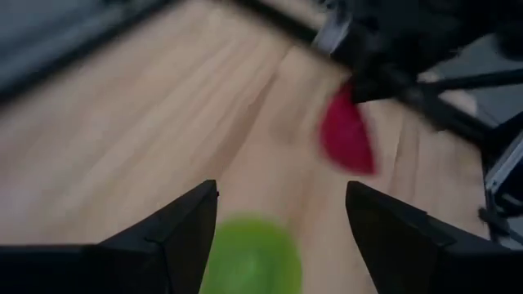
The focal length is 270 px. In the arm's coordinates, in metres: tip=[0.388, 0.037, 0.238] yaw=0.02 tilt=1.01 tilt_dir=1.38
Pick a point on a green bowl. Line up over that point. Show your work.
Green bowl: pixel (248, 257)
Going straight down, the gripper lands at: (208, 286)
Gap right in the image ≈ 0.044 m
Gap up in the image ≈ 0.033 m
Image right, in the arm's axes = (cos(yaw), sin(yaw)) = (cos(0.02), sin(0.02)) = (1.000, 0.020)
Image up, in the arm's axes = (-sin(yaw), cos(yaw)) = (-0.020, 1.000)
Move = gap right · image right + gap up · image up = 0.044 · (1.000, 0.020) + 0.033 · (-0.020, 1.000) = (0.043, 0.034) m
New position = tip + move = (0.388, 0.037) + (0.043, 0.034) = (0.431, 0.071) m
Length of the move = √(0.043² + 0.034²) = 0.055 m
Already lined up (within 0.02 m)? 0.055 ≥ 0.02, so no
